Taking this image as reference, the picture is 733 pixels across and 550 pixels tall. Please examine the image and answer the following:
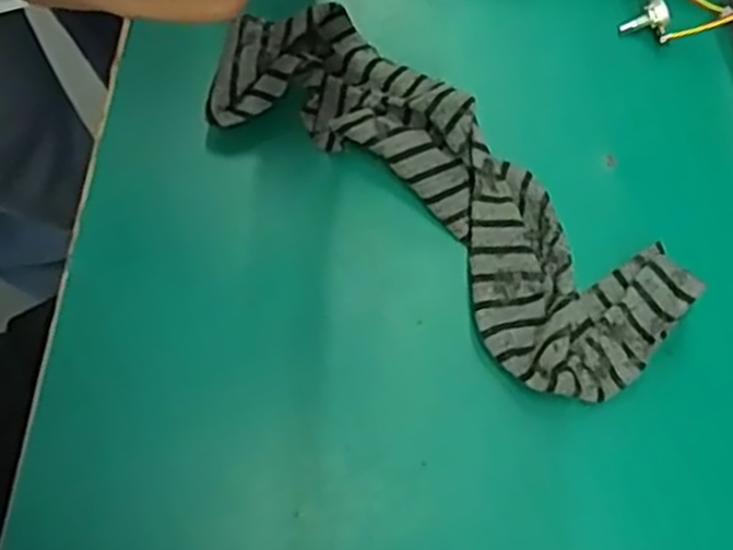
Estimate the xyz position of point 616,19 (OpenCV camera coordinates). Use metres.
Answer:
(0.130, -0.132, 0.396)

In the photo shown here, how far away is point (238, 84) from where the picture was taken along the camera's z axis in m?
0.36

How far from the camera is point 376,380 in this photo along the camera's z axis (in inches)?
13.34

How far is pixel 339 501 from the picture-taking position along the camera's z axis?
32.3cm

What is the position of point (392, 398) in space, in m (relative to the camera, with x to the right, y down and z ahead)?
(0.012, 0.049, 0.335)

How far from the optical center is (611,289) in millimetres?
344

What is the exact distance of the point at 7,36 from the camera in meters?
0.60

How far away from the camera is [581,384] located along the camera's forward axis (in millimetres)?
315

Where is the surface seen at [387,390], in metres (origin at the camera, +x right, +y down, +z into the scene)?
(0.010, 0.045, 0.337)

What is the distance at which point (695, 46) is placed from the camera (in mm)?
385

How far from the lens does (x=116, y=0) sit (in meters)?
0.19

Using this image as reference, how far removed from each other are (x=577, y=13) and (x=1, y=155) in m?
0.50

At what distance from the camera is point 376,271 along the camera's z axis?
355 mm
